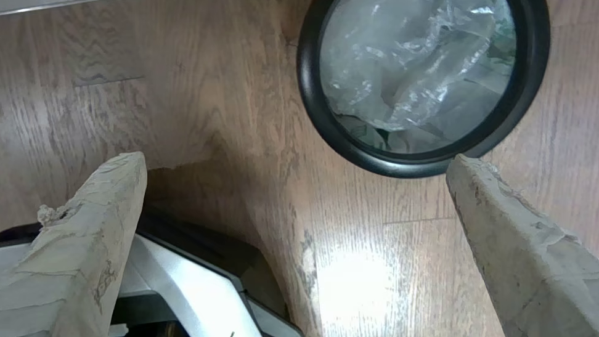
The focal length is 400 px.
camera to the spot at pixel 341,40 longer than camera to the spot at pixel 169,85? No.
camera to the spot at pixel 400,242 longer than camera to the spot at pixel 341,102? Yes.
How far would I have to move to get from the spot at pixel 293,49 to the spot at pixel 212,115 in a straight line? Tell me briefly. roughly 17.8 centimetres
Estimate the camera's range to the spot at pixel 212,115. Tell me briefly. The camera is 69.3 centimetres from the spot at pixel 212,115.
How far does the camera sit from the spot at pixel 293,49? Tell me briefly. About 66.5 centimetres from the camera.
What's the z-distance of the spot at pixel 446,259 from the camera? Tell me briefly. Depth: 76.2 centimetres.
